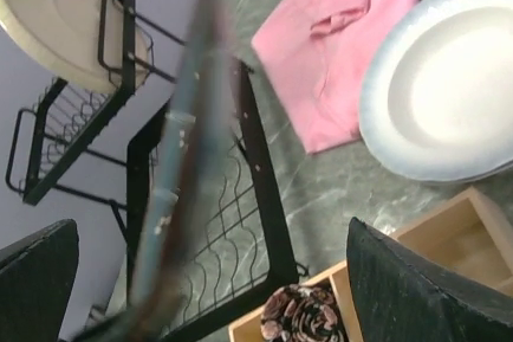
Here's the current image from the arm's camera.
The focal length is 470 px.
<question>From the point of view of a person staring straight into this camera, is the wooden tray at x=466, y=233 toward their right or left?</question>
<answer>left</answer>
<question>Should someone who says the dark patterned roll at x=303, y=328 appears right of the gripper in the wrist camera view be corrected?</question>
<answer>no</answer>
